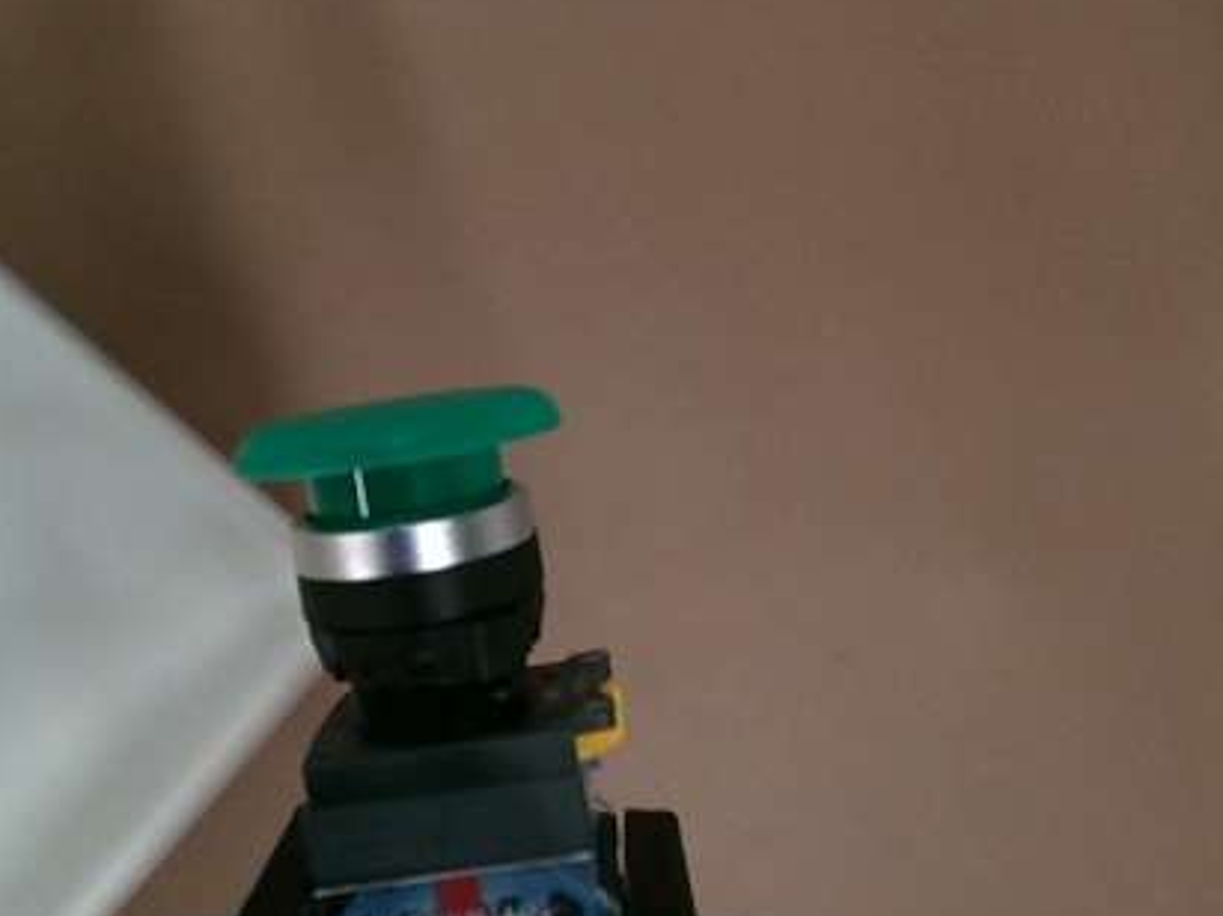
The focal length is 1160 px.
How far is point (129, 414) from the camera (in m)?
0.311
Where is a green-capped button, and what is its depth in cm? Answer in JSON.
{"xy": [418, 456], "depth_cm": 12.7}
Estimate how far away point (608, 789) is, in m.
0.401
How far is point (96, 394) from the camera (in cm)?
31.0
